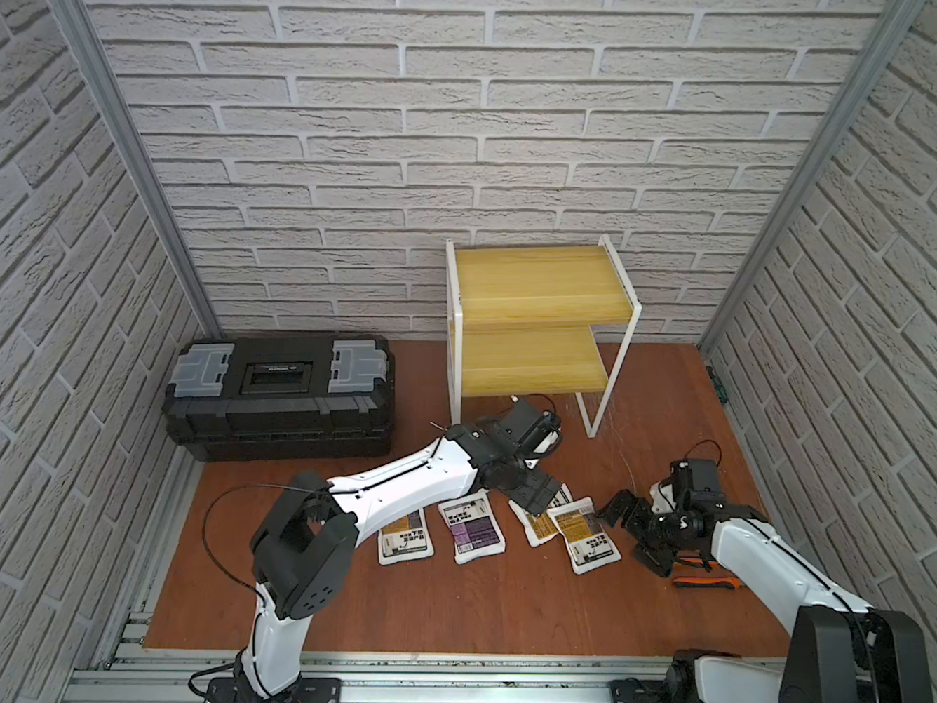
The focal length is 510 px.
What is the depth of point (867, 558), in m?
0.798
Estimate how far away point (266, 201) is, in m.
0.984
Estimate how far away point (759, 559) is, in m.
0.549
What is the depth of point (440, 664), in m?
0.825
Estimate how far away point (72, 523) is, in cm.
76.7
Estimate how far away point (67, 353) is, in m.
0.750
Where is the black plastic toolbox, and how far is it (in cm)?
(227, 397), 90.4 cm
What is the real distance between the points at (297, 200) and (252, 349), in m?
0.300
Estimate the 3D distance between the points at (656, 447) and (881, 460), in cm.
36.4
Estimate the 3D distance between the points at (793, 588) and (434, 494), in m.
0.368
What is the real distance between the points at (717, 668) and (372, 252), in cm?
91.7
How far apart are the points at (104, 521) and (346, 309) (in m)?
0.637
